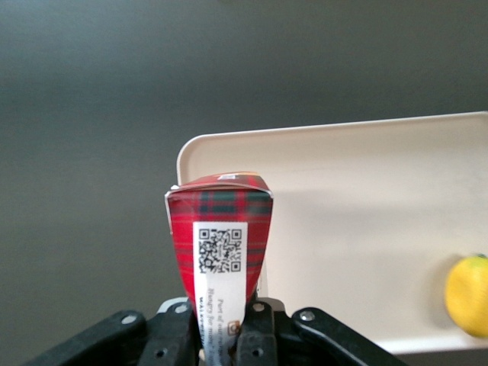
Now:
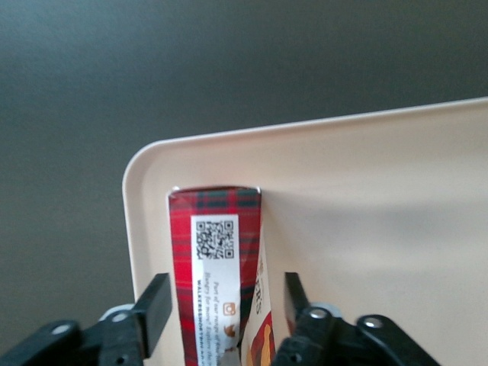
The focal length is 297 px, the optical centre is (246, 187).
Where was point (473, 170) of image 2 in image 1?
[403, 163]
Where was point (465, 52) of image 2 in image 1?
[402, 87]
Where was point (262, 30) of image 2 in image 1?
[272, 62]
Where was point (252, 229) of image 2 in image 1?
moved
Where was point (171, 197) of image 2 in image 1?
moved
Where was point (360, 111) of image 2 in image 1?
[334, 121]
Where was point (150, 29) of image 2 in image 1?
[196, 57]
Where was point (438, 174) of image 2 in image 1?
[381, 165]
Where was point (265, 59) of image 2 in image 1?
[274, 82]
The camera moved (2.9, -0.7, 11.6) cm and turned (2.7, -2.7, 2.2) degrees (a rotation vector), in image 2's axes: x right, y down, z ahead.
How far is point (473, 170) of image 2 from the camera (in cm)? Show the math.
Match in image 1: (403, 163)
Lens distortion: small
Corrected for the turn = (403, 163) rotated by (-2.7, 2.7, -2.2) degrees = (420, 170)
Parallax in x = 420 - 473 = -53 px
Pixels from centre = 420 - 246 = 174 px
Depth = (focal length × move right - pixels from centre × move ahead) / parallax = (297 × 2.9 - 174 × 11.6) / (-53) = (861.3 - 2018.4) / (-53) = -1157.1 / (-53) = 21.8 cm
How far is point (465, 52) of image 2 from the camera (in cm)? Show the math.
Match in image 1: (402, 87)
Lens distortion: small
Corrected for the turn = (402, 87) rotated by (-2.7, 2.7, -2.2) degrees = (414, 94)
Parallax in x = 414 - 465 = -51 px
Pixels from centre = 414 - 246 = 168 px
Depth = (focal length × move right - pixels from centre × move ahead) / parallax = (297 × 2.9 - 168 × 11.6) / (-51) = (861.3 - 1948.8) / (-51) = -1087.5 / (-51) = 21.3 cm
